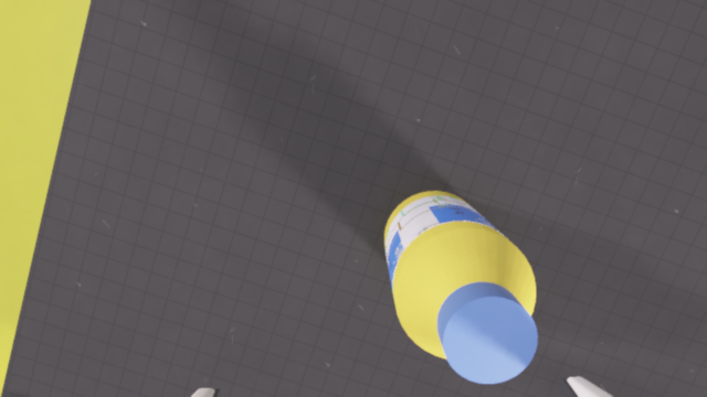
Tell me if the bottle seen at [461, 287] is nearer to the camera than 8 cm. No
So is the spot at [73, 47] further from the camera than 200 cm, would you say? No
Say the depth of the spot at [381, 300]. 27.8 cm
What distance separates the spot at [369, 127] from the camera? 26.0 cm
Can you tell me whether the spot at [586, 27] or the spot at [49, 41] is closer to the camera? The spot at [586, 27]
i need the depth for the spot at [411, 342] 28.3 cm
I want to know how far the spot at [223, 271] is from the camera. 27.6 cm
